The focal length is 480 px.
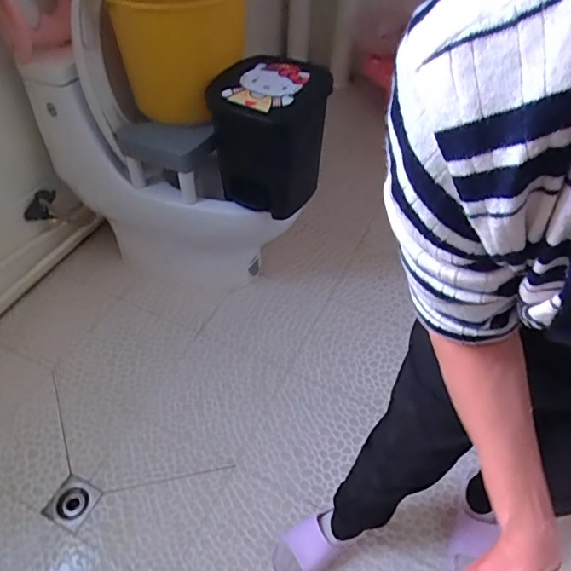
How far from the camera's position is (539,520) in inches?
17.52

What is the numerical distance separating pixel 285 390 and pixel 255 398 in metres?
0.092

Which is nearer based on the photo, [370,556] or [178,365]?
[370,556]

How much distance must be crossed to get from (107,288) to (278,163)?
2.708 feet

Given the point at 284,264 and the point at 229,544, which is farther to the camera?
the point at 284,264

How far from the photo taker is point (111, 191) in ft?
4.747

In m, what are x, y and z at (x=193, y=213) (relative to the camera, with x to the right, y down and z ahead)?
(-0.251, -0.196, 1.303)

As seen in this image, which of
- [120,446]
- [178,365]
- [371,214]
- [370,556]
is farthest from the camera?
[371,214]

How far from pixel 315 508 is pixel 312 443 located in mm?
164

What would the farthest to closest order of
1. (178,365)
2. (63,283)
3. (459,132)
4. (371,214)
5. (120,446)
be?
(371,214), (63,283), (178,365), (120,446), (459,132)

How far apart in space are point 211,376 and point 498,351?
1077 millimetres

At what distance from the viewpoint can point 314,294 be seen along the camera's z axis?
163.5cm

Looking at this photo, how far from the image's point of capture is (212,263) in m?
1.492

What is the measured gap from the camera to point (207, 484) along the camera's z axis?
3.958 feet

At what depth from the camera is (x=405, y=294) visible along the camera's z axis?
161.7cm

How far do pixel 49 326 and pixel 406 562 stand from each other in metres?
1.238

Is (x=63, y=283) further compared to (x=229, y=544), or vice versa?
(x=63, y=283)

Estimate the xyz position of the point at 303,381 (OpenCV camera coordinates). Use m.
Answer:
(0.054, 0.282, 1.410)

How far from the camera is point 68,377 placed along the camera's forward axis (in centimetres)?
140.9

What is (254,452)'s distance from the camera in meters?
1.256

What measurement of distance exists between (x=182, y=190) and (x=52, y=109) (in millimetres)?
449

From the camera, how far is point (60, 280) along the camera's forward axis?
1.651 m

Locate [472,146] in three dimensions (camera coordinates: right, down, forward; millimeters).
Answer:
(80, -60, 205)
